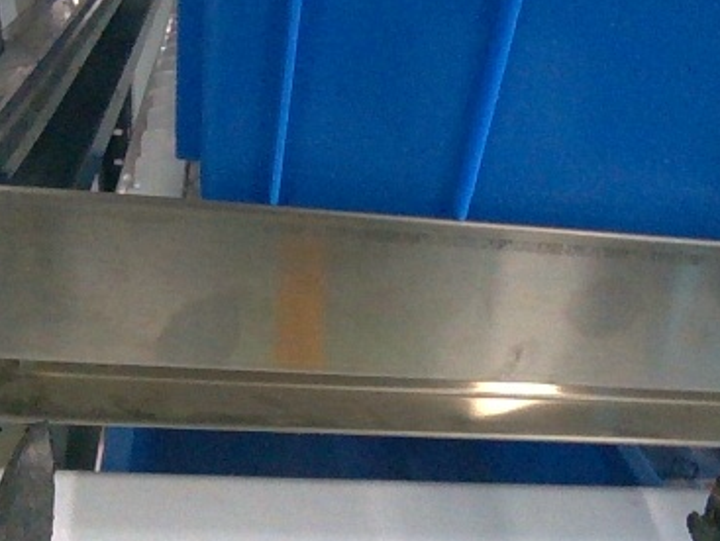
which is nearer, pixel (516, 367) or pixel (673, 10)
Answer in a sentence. Pixel (673, 10) is closest.
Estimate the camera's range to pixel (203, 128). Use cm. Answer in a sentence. I'd estimate 26.8 cm.
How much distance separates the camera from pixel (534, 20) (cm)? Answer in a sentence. The camera is 26.1 cm from pixel (534, 20).
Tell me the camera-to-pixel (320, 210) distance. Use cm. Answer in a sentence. It's 27.1 cm away.
